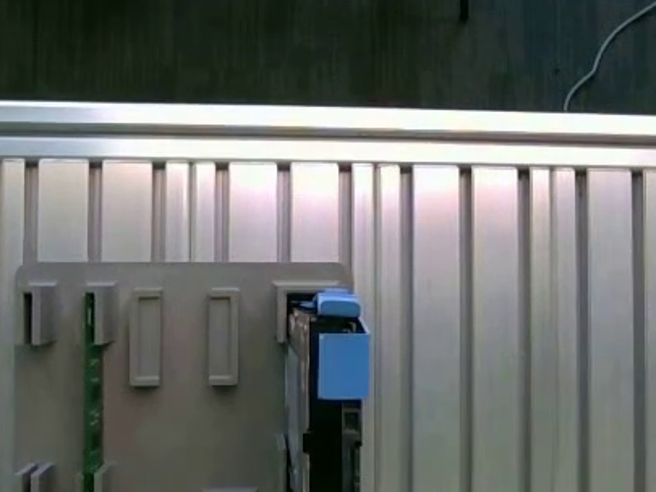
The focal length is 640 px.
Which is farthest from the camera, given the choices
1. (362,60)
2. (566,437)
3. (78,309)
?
(362,60)

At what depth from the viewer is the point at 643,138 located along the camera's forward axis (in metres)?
0.441

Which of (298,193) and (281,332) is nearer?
(281,332)

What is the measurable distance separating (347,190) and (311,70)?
90.4 centimetres

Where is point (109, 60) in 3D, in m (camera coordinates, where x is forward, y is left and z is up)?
(1.234, 0.420, 0.356)

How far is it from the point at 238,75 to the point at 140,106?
0.880 m

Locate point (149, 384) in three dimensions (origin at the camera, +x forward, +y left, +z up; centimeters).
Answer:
(38.0, 10.7, -8.3)

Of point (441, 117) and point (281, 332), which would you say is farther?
point (441, 117)

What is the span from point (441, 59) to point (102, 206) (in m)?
1.032

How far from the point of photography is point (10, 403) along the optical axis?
38.6 centimetres

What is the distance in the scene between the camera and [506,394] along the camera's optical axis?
0.418m

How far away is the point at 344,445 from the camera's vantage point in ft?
0.828

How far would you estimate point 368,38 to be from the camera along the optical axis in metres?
1.287

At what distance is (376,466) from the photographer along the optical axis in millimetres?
406

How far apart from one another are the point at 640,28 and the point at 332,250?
1.229 metres

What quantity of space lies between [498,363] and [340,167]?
0.540 feet

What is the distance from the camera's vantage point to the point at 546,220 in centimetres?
42.9

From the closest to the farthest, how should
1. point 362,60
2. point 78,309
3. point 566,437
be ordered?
point 78,309, point 566,437, point 362,60

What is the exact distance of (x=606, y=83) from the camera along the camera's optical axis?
1336mm

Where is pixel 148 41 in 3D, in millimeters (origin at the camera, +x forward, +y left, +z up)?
(1244, 347, 395)

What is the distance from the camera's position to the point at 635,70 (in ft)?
4.414

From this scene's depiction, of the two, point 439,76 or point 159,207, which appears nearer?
point 159,207

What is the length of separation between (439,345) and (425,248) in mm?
64
